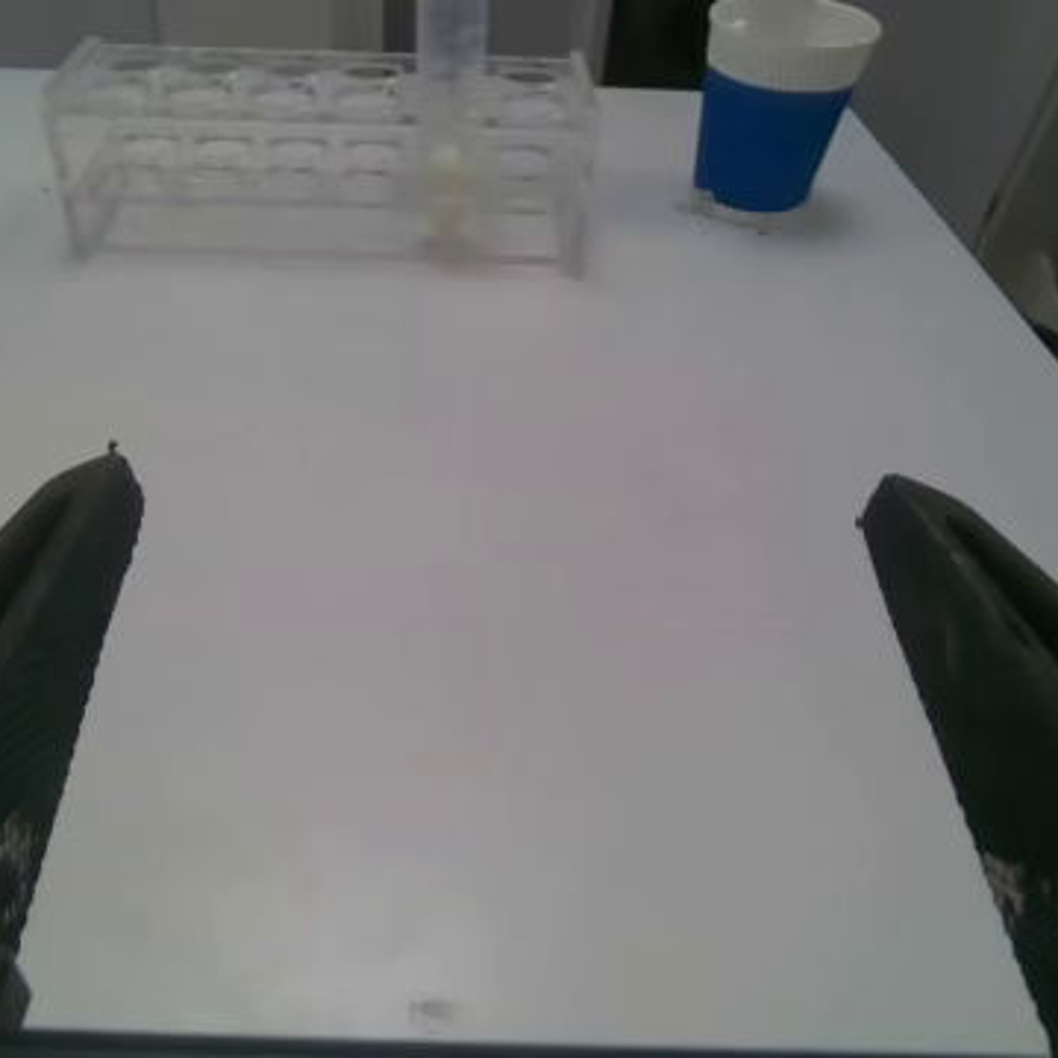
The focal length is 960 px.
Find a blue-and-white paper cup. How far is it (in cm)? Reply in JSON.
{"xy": [792, 45], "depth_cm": 42.1}
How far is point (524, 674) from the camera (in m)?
0.278
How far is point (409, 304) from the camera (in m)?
0.418
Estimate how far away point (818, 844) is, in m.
0.243
